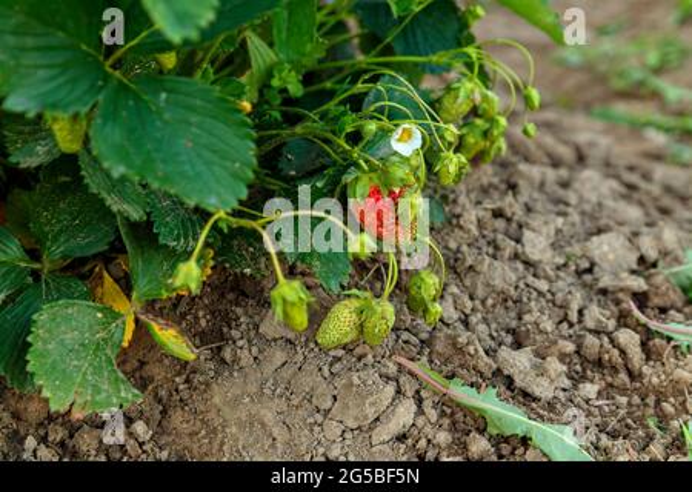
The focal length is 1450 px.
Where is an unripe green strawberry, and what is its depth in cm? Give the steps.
Pixel: (342, 325)
Edge pixels: (322, 346), (362, 300)
Size in the image = √((362 − 322)² + (346 − 300)²) = 61 px
True size ≈ 2.9 cm
Distance from the camera = focal length × true size ÷ size in the image = 1450 × 2.9 ÷ 61 = 68.9 cm
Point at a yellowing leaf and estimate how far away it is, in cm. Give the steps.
Pixel: (114, 300)
Edge pixels: (97, 266), (131, 340)
Size in the image = √((131 − 97)² + (340 − 266)²) = 81 px
True size ≈ 4.1 cm
Distance from the camera = focal length × true size ÷ size in the image = 1450 × 4.1 ÷ 81 = 73.4 cm
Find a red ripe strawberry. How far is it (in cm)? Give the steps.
Pixel: (383, 214)
Edge pixels: (366, 197), (406, 240)
Size in the image = √((406 − 366)² + (240 − 197)²) = 59 px
True size ≈ 2.8 cm
Distance from the camera = focal length × true size ÷ size in the image = 1450 × 2.8 ÷ 59 = 68.8 cm
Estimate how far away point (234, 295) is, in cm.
74.6
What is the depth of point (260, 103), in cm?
76.6
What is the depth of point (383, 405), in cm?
70.8
